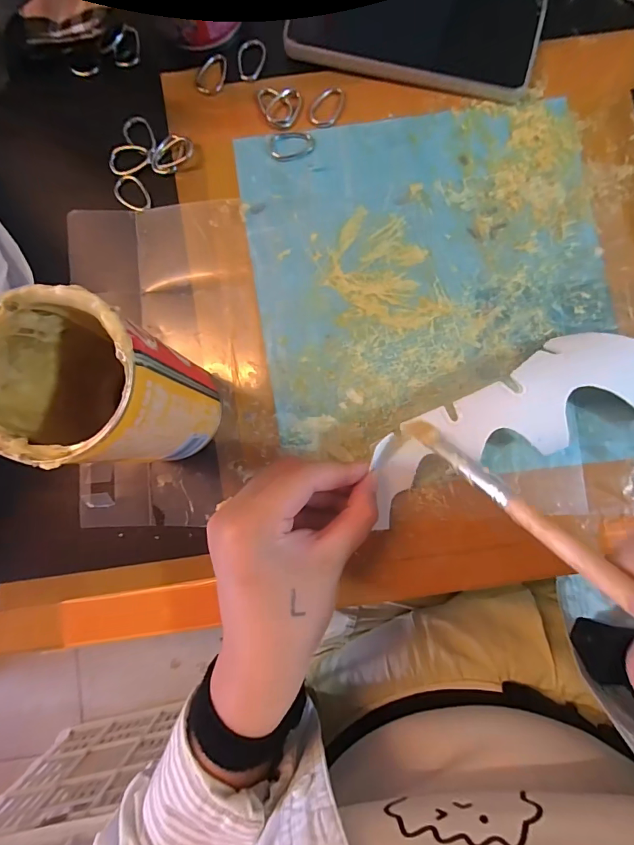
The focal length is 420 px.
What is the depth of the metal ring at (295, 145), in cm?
27.7
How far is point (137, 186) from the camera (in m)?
0.272
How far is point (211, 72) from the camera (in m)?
0.276
